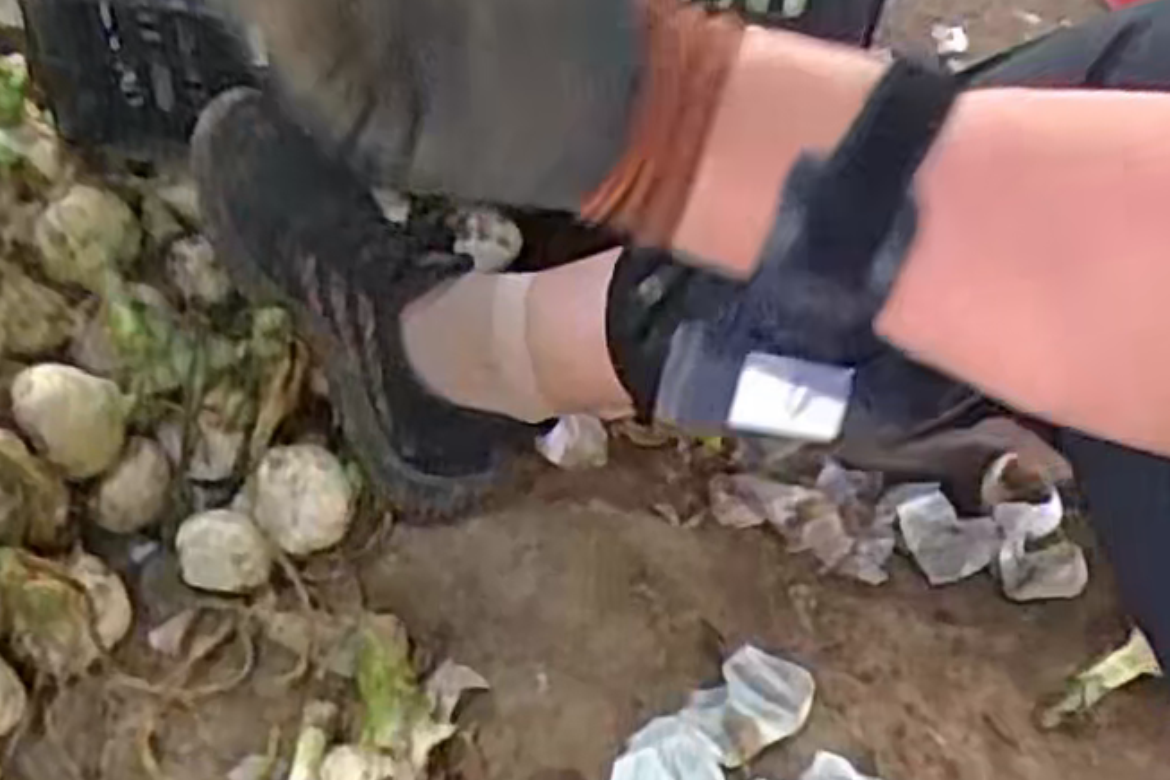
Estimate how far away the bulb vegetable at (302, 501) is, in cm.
65.3
